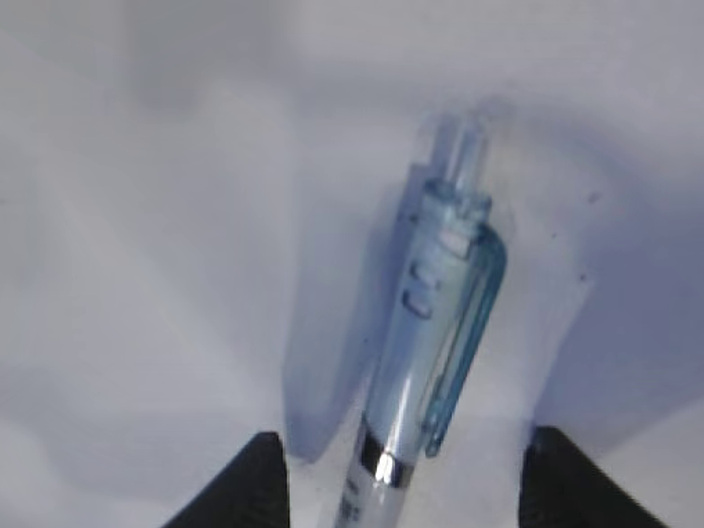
For pointing straight at the pen at (x=453, y=269), is the needed shift up or down in the camera frame?
Answer:
Up
Quick one: lateral offset from the jaws to the pen at (x=453, y=269)? A rough figure will do.
Answer:
Right 8 mm
